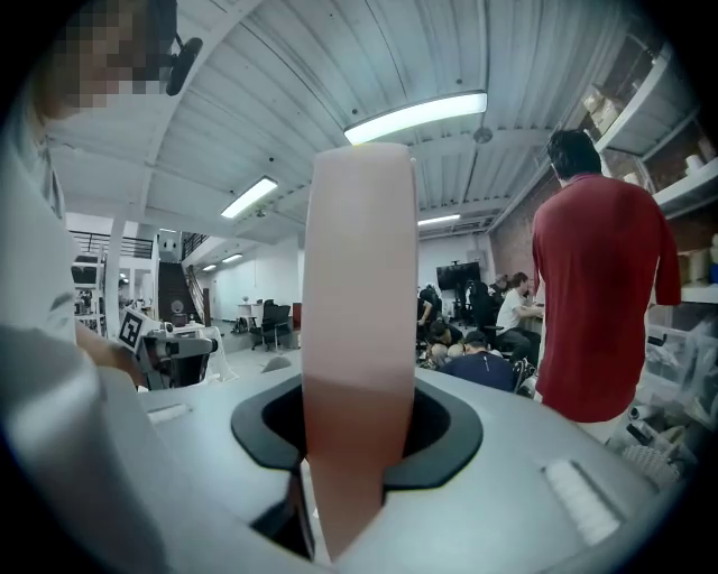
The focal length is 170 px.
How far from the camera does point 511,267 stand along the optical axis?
10.390ft

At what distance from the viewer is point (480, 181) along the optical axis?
2.48m

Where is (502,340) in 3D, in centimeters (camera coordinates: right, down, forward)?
(171.9, 73.7, 160.1)

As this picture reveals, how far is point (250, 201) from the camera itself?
196.1cm

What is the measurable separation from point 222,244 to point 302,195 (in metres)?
3.19

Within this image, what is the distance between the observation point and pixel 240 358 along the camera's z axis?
2.88 metres

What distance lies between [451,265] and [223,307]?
311.81 inches

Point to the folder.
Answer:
(360, 336)

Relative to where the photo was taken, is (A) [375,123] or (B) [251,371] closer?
(A) [375,123]

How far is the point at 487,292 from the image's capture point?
6.556 ft

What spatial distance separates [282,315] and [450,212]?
441.8 cm

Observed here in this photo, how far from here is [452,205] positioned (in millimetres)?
3424

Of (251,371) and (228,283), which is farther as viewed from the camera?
(228,283)

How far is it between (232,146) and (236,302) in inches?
200.85

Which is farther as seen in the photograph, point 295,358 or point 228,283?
point 228,283

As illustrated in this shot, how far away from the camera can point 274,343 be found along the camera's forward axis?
376.9 centimetres

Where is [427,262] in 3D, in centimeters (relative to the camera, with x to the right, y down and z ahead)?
(214.0, -48.8, 496.2)

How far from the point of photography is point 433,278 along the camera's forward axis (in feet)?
16.07
